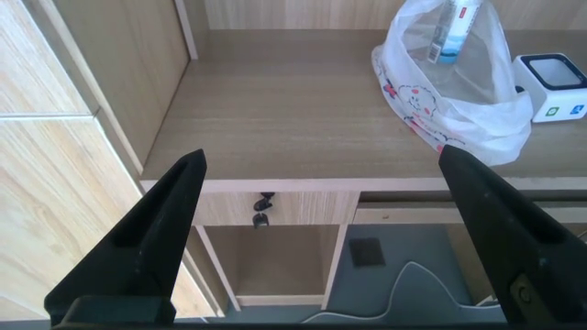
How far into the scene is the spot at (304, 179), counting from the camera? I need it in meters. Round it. about 0.42 meters
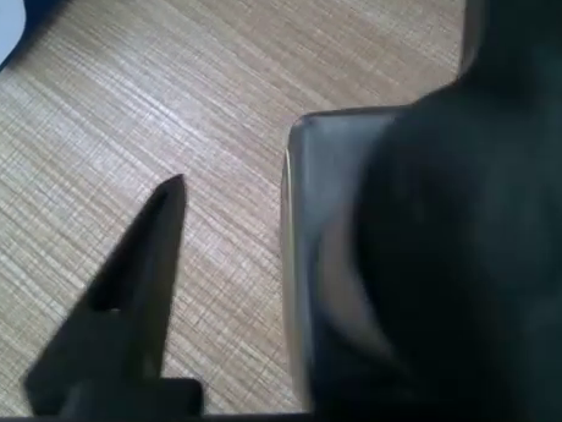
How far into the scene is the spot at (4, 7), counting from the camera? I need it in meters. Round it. about 0.16 meters
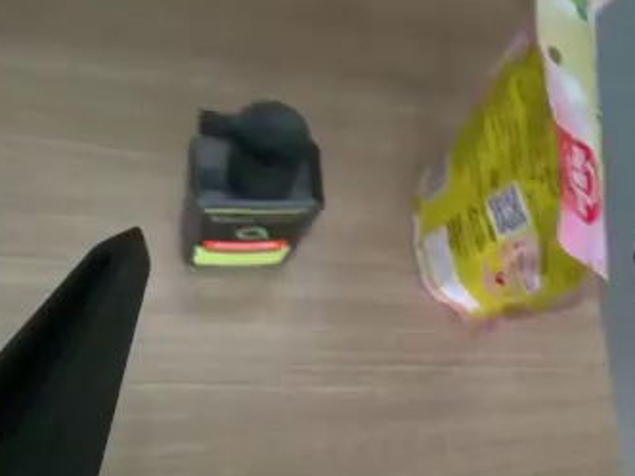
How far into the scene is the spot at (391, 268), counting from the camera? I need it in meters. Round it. about 0.40 meters
